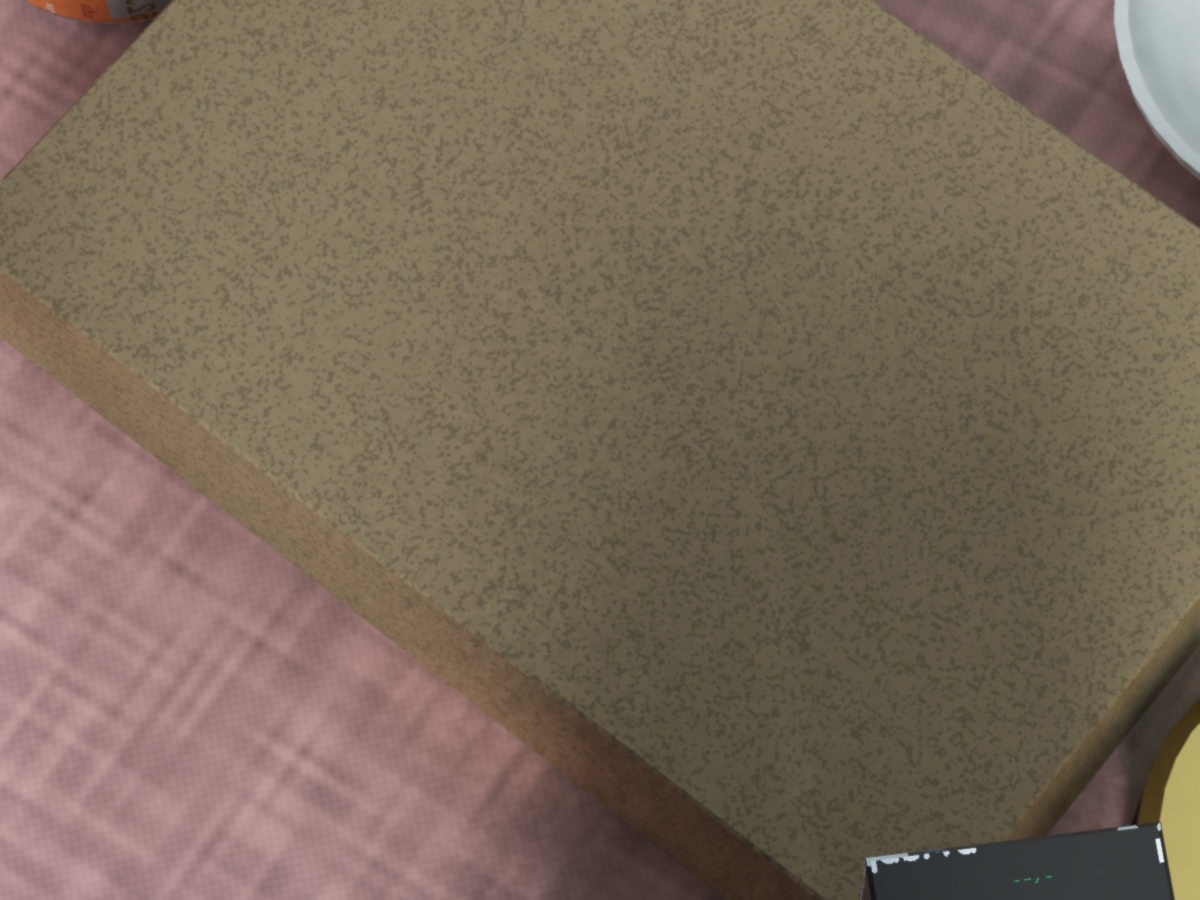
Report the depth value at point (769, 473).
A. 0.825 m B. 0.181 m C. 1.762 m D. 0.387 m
A
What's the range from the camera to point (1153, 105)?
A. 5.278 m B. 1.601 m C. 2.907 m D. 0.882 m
D
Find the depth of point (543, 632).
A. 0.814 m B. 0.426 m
A
